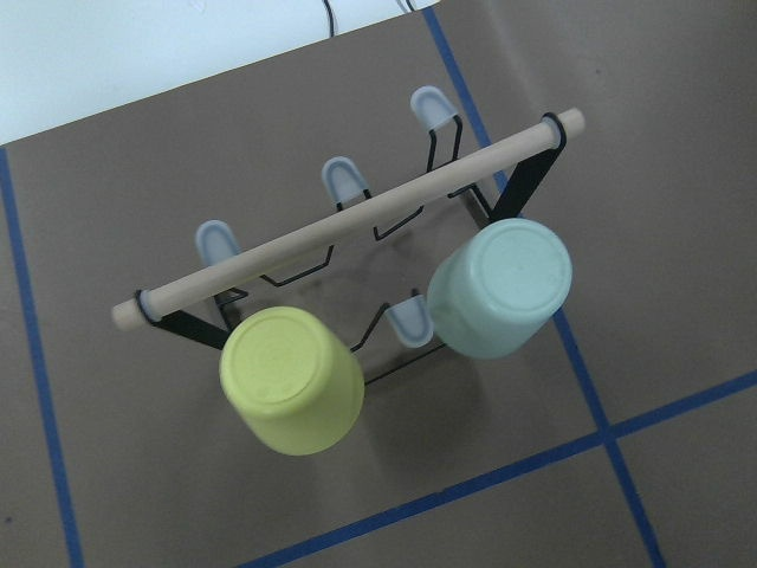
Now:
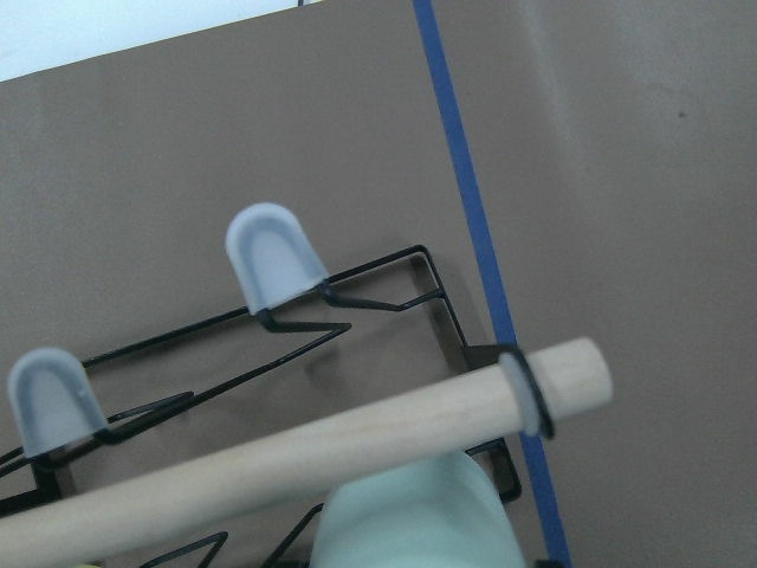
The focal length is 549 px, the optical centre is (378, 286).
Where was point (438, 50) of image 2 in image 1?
[446, 47]
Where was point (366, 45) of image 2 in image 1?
[400, 48]
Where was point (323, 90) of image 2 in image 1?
[377, 77]
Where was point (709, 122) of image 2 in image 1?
[614, 74]
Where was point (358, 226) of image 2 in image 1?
[412, 156]
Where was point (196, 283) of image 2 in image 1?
[313, 202]
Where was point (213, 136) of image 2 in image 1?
[309, 111]
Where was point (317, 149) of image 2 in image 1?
[379, 113]
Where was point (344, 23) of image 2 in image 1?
[384, 35]
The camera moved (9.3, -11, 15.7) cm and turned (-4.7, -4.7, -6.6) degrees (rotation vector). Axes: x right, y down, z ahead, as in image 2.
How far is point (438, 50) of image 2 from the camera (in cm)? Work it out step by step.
Same point in image 1: (446, 47)
Lens distortion: small
Without the rotation = (446, 47) rotated by (4.7, 4.7, 6.6) degrees = (527, 0)
Parallax in x = 527 - 438 = 89 px
Pixels from centre = 527 - 378 = 149 px
Depth = (focal length × move right - pixels from centre × move ahead) / parallax = (549 × 9.3 - 149 × 15.7) / 89 = (5105.7 - 2339.3) / 89 = 2766.4 / 89 = 31.1 cm
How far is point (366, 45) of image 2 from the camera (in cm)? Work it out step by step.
Same point in image 1: (400, 48)
Lens distortion: small
Without the rotation = (400, 48) rotated by (4.7, 4.7, 6.6) degrees = (478, -3)
Parallax in x = 478 - 366 = 112 px
Pixels from centre = 478 - 378 = 100 px
Depth = (focal length × move right - pixels from centre × move ahead) / parallax = (549 × 9.3 - 100 × 15.7) / 112 = (5105.7 - 1570) / 112 = 3535.7 / 112 = 31.6 cm
